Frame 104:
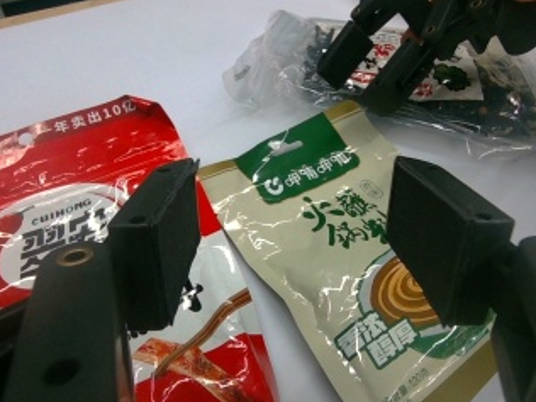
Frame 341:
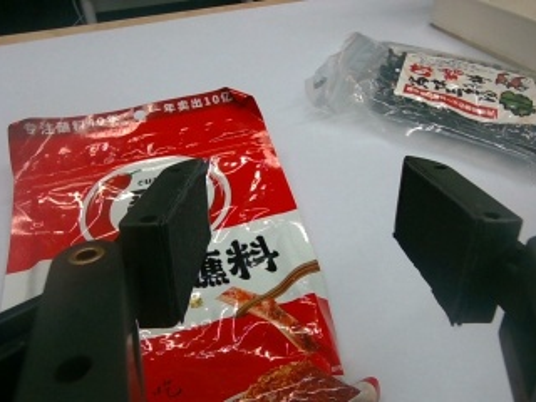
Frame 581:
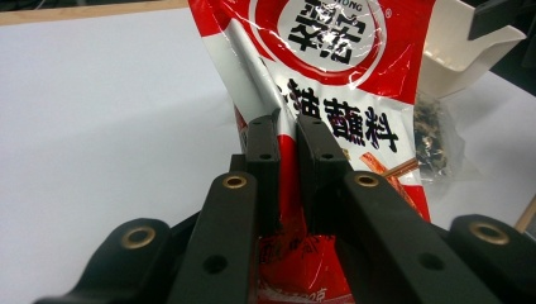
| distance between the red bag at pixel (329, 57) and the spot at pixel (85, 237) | 19.9 centimetres |
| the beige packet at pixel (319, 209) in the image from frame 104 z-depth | 22.0 centimetres |
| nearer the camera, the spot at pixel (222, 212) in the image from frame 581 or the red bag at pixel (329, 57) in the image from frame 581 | the spot at pixel (222, 212) in the image from frame 581 |
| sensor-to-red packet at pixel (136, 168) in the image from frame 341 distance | 22.9 centimetres |
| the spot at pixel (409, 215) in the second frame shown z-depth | 10.2 centimetres |
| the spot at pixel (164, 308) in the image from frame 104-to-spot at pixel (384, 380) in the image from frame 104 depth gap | 6.5 centimetres |
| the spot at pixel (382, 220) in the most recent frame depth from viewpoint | 6.1 centimetres |
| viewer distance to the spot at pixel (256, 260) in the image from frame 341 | 19.4 centimetres |
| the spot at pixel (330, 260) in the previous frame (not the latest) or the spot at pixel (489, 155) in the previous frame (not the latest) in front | the spot at pixel (330, 260) in the previous frame (not the latest) |
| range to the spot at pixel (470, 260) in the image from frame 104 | 7.8 centimetres |
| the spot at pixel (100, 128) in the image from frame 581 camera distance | 25.2 centimetres |
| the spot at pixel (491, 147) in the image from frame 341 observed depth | 28.1 centimetres |
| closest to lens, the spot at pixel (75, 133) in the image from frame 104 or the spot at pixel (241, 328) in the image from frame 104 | the spot at pixel (241, 328) in the image from frame 104 |
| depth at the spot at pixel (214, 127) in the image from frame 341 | 24.5 centimetres |
